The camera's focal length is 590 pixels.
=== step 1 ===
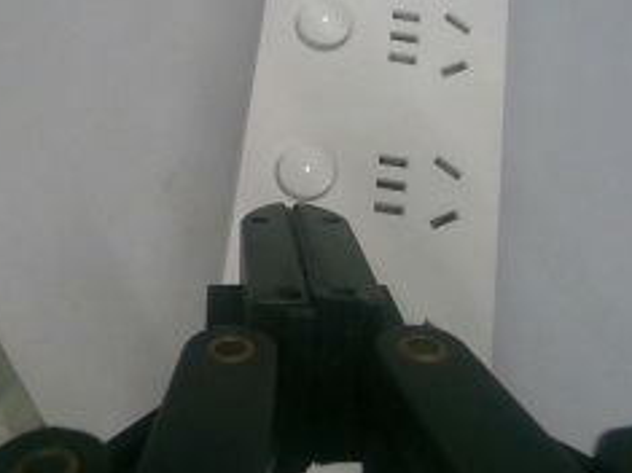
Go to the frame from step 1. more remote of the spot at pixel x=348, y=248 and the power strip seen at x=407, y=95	power strip seen at x=407, y=95
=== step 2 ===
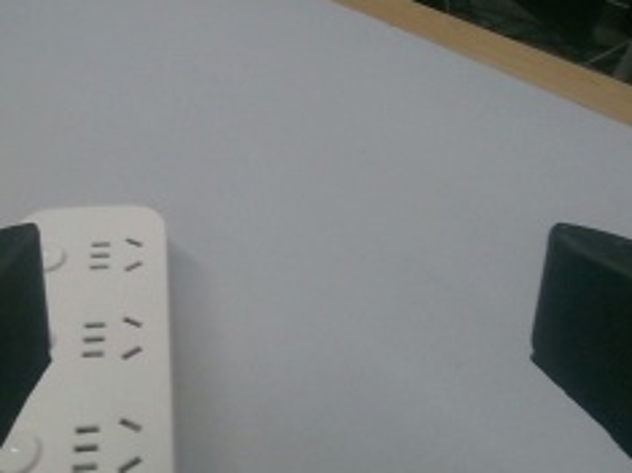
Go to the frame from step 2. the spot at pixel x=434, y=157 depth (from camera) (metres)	0.379
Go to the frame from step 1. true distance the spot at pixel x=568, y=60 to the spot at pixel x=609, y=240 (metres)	0.061
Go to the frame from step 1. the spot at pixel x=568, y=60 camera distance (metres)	0.208
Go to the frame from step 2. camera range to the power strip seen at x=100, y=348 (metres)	0.209
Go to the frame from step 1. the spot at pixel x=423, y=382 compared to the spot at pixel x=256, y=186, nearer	spot at pixel x=423, y=382
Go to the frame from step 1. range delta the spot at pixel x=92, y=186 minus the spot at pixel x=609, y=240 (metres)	-0.030
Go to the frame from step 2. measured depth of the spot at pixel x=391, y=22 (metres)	0.510
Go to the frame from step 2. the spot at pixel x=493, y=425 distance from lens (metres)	0.254
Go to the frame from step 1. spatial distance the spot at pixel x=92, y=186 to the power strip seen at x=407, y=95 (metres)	0.094
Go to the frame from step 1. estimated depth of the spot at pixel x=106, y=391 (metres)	0.159
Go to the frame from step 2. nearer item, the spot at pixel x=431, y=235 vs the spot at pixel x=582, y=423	spot at pixel x=582, y=423
